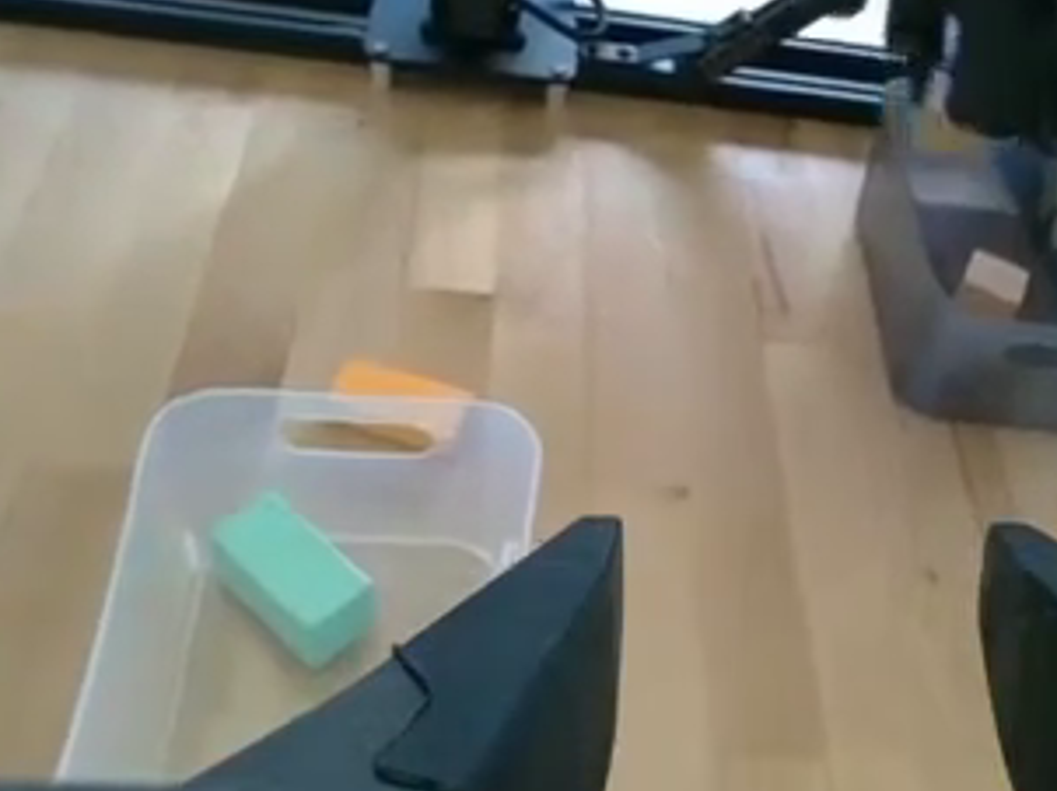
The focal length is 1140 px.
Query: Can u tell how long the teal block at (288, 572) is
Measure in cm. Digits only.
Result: 6.6
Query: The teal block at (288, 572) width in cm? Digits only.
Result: 3.9
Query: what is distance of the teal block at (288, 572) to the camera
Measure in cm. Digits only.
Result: 42.7
